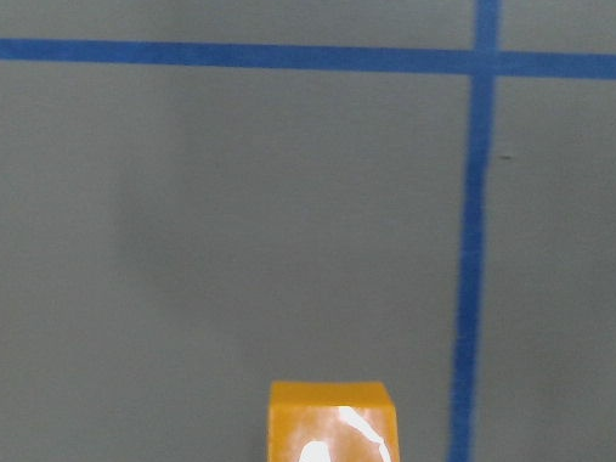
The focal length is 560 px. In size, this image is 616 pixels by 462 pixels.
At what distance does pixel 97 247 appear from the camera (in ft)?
0.828

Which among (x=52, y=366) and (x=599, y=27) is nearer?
(x=599, y=27)

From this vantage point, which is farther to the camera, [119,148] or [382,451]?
[119,148]

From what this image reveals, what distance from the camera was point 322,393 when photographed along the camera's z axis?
140 mm

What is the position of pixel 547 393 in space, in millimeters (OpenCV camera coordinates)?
(99, 67, 235)

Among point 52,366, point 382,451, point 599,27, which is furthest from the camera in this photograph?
point 52,366

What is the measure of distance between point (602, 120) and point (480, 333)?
0.325 feet

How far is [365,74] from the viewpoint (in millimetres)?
242

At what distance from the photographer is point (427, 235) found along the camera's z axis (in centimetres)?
24.0

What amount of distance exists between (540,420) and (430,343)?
54mm

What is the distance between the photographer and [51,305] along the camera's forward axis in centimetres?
25.5

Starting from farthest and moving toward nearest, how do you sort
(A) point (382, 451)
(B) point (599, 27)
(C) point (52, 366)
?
(C) point (52, 366) → (B) point (599, 27) → (A) point (382, 451)

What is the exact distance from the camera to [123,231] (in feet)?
0.824

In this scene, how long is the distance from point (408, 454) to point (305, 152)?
0.448 ft

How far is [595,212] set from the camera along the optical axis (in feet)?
0.767

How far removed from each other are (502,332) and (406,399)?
1.93 inches

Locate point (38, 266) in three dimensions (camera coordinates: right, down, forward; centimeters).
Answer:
(-12.5, 1.7, 25.5)

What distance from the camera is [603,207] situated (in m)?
0.233

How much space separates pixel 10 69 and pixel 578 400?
11.38 inches

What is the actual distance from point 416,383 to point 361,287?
0.154 feet

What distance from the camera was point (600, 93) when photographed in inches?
9.20

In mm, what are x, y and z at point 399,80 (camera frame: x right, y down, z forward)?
(38, -63, 241)
